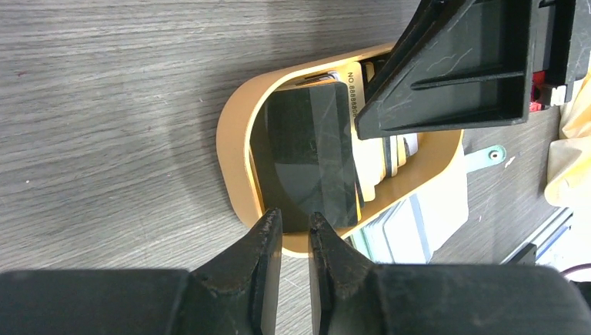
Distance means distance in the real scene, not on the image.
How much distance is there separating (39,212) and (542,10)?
235mm

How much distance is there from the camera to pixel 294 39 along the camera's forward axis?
0.669 feet

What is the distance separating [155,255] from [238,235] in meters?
0.049

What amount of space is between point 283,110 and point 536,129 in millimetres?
454

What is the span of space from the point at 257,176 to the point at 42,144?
99 millimetres

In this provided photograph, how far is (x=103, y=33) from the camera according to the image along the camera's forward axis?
0.479 feet

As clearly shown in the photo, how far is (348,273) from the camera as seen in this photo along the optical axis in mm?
75

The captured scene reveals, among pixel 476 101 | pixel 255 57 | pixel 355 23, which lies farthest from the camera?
pixel 355 23

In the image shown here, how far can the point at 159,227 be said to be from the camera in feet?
0.576

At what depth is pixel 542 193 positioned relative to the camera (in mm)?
534

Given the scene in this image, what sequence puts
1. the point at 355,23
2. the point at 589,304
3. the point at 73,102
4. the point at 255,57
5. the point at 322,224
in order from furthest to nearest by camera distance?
the point at 589,304, the point at 355,23, the point at 255,57, the point at 73,102, the point at 322,224

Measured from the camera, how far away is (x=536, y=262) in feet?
1.853

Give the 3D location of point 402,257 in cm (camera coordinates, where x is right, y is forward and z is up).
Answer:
(9.2, 28.3, -7.7)

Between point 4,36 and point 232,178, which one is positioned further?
point 232,178

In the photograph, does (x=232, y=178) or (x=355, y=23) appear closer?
(x=232, y=178)

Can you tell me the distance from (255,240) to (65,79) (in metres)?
0.111

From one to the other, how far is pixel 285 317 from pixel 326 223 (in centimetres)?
15.5

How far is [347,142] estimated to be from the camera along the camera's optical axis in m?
0.180

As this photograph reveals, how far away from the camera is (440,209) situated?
31.4cm

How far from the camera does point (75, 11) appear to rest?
0.456 ft

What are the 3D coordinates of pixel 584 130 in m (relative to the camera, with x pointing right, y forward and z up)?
(0.435, 0.493, 0.056)

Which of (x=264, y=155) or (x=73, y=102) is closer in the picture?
(x=73, y=102)

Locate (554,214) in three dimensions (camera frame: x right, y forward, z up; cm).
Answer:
(47.2, 59.4, -8.5)
